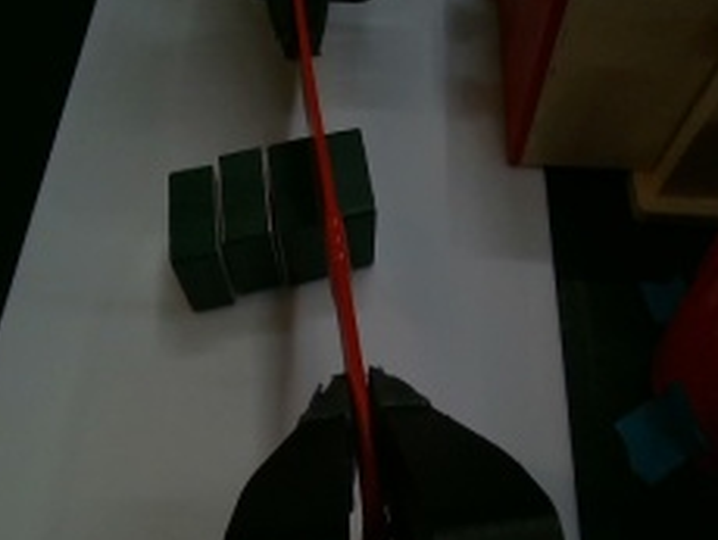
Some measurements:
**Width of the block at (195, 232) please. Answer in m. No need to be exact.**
In reality, the block at (195, 232) is 0.02 m wide.

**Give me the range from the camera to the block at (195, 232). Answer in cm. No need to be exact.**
Measured from the camera, the block at (195, 232) is 21 cm away.

